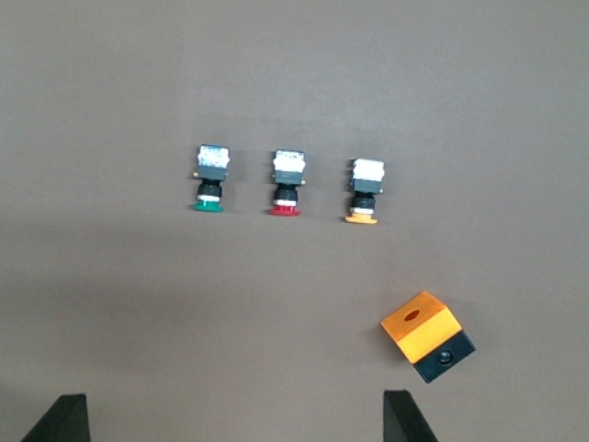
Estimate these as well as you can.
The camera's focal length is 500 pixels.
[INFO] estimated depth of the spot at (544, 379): 69 centimetres
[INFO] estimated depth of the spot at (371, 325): 66 centimetres
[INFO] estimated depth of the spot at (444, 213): 65 centimetres
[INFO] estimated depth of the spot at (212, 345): 65 centimetres
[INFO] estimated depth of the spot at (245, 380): 66 centimetres
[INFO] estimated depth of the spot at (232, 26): 60 centimetres
